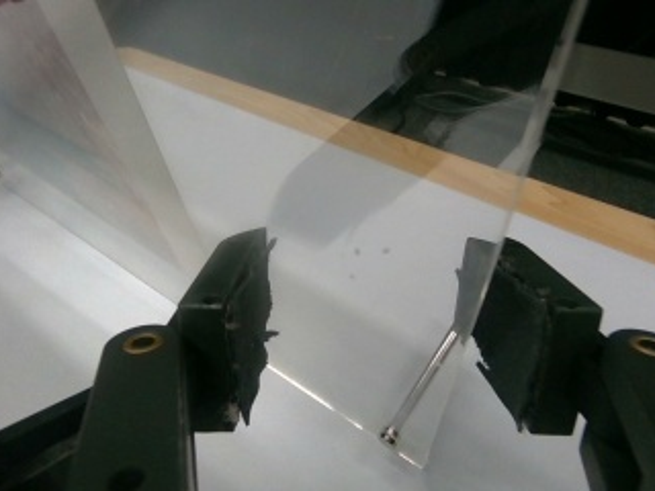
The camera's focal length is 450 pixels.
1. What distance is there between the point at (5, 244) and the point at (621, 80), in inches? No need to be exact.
I get 66 in.
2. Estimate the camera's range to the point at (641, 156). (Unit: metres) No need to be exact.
The camera is 1.69 m from the point at (641, 156).
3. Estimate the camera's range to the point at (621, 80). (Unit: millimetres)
Estimated at 1395 mm.
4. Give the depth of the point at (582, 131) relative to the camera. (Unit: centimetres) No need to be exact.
Roughly 181 cm.
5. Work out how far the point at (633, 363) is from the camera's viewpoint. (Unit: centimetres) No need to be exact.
Around 6 cm.
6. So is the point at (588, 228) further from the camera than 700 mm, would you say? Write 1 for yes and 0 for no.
0
